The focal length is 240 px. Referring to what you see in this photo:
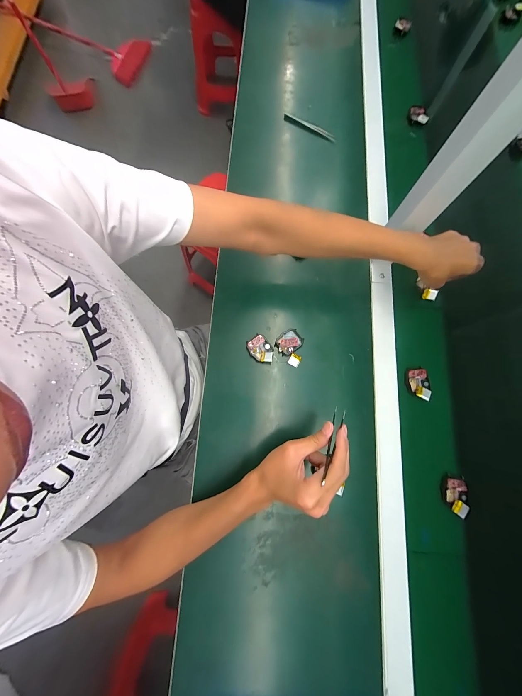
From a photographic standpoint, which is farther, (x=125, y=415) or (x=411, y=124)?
(x=411, y=124)

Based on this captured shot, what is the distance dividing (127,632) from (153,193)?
1427 mm

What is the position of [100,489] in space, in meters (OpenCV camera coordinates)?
(-0.199, 0.176, 0.301)

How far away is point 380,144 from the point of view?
0.491 m

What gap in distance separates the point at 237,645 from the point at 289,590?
103 millimetres

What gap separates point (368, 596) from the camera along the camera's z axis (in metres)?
0.359

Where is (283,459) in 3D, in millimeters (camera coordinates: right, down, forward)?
(28, 140, 303)

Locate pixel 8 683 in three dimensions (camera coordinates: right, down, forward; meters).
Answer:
(-0.933, 1.237, 0.893)

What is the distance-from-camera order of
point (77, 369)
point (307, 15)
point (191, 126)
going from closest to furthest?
point (77, 369) < point (307, 15) < point (191, 126)

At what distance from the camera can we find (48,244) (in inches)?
7.93

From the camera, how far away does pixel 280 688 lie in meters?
0.355

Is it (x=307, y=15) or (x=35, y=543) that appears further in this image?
(x=307, y=15)

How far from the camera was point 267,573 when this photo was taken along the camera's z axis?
368 millimetres

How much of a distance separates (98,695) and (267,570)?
1.096m

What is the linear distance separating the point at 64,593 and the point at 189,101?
2030 mm

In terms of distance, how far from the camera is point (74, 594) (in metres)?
0.263

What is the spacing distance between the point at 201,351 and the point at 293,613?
1.707 ft

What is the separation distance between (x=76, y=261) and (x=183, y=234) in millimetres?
106

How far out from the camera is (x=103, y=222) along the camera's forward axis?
22.2cm

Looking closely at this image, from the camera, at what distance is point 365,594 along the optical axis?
361mm

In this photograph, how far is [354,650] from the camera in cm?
34.6

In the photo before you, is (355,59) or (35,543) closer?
(35,543)

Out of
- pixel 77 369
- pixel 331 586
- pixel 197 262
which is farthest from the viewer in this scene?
pixel 197 262
